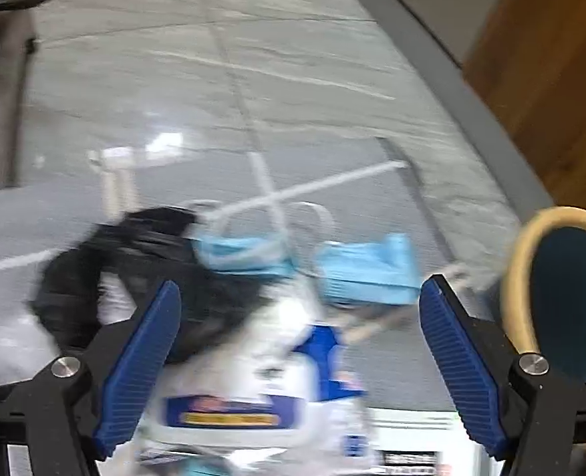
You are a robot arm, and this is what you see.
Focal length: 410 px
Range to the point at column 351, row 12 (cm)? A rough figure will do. 98
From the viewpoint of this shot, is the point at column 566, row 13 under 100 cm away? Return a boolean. true
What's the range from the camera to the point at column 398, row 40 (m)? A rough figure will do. 0.92
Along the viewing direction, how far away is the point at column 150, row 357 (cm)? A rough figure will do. 9
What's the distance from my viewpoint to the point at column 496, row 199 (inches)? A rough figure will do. 29
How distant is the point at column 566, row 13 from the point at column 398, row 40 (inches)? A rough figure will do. 20
